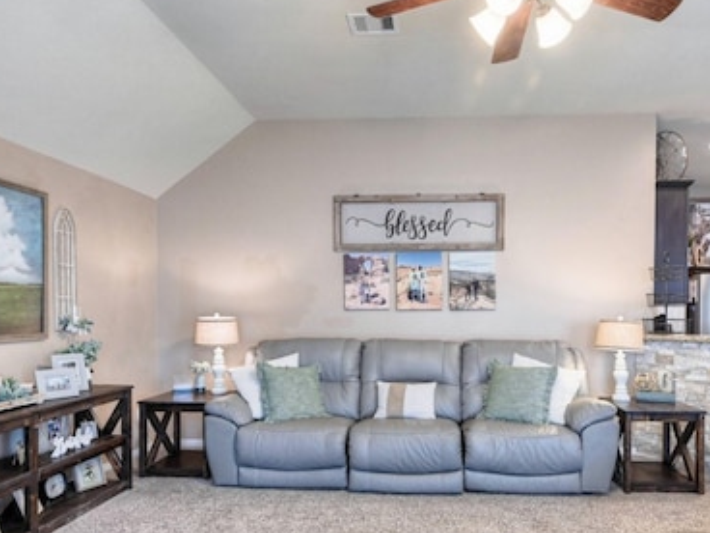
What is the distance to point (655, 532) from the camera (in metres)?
2.78

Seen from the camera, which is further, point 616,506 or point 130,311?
point 130,311

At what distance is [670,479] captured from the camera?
352cm

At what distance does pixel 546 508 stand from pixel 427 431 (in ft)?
2.90

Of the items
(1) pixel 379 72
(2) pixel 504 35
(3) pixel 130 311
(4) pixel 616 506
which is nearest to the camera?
(2) pixel 504 35

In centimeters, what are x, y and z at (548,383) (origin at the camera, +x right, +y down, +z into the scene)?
(138, 83, 373)

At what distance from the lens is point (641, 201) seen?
14.6 ft

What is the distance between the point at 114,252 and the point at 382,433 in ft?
8.31

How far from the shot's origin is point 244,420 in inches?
151

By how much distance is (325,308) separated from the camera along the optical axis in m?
4.83

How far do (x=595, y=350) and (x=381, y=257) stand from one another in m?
1.97

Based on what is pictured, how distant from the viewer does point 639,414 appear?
349 cm

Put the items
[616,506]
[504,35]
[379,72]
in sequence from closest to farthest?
1. [504,35]
2. [616,506]
3. [379,72]

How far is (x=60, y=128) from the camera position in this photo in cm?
373

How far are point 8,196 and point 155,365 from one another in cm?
201

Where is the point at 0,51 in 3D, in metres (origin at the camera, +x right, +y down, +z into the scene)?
(-1.71, -1.03, 3.00)

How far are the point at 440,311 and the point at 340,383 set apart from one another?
1074 mm

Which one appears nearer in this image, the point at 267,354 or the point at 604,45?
the point at 604,45

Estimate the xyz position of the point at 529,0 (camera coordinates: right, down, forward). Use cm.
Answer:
(69, -102, 219)

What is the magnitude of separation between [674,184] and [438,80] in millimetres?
2267

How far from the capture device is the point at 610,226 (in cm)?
447

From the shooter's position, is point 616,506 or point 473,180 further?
point 473,180

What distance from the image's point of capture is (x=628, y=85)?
3.93 meters
